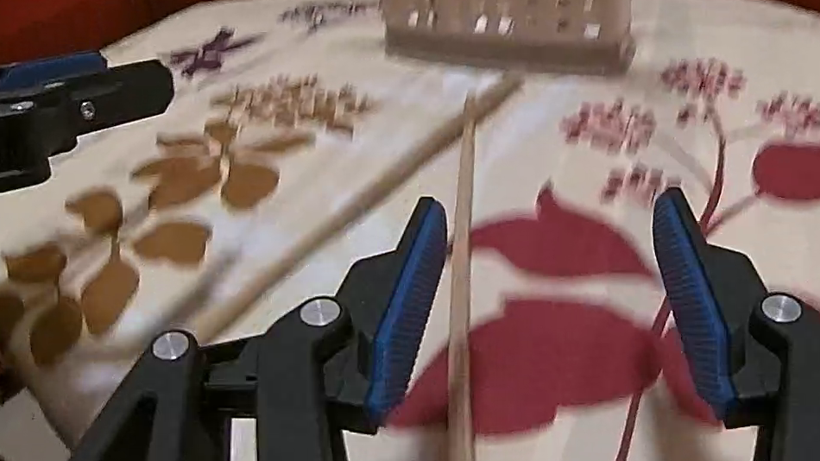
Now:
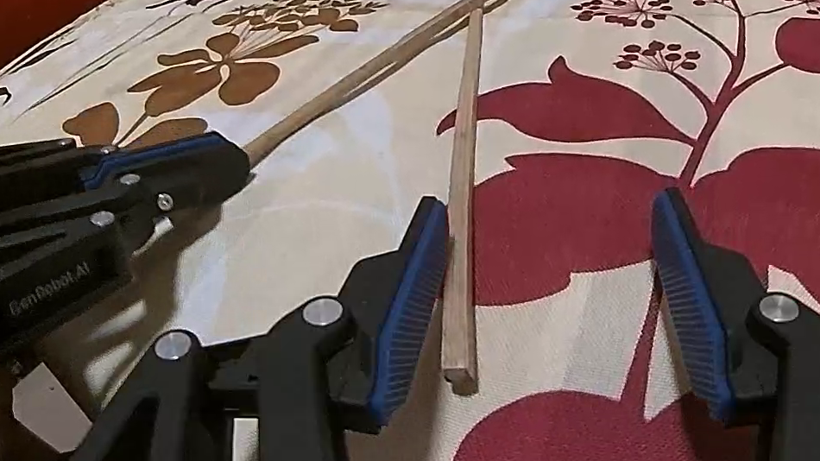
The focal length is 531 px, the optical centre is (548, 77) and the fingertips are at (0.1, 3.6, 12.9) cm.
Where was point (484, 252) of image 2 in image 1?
[481, 390]
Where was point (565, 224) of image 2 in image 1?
[552, 363]
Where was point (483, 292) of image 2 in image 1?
[481, 426]
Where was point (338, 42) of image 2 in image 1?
[335, 147]
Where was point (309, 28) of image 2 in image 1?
[306, 125]
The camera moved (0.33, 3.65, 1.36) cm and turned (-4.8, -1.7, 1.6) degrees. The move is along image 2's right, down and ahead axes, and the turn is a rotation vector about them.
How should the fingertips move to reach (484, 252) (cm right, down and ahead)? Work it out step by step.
Match in image 1: (481, 390)
Lens distortion: too large to triangulate
Depth ≈ 13.4 cm
Right of the camera ≈ -1.7 cm
Down from the camera ≈ 4.6 cm
From the fingertips = (right, down, depth) − fingertips = (-1.7, 4.6, 13.4) − (0.1, 3.6, 12.9) = (-1.8, 1.0, 0.5) cm
Is that point where the fingertips would close? maybe
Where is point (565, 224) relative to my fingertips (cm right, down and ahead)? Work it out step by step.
Match in image 1: (552, 363)
Lens distortion: too large to triangulate
Depth ≈ 14.0 cm
Right of the camera = (x − centre x) × depth / focal length = (565 − 548) × 14.0 / 531 = 0.4 cm
Down from the camera = (y − centre y) × depth / focal length = (224 − 77) × 14.0 / 531 = 3.9 cm
From the fingertips = (right, down, depth) − fingertips = (0.4, 3.9, 14.0) − (0.1, 3.6, 12.9) = (0.3, 0.3, 1.1) cm
Is that point where the fingertips would close? maybe
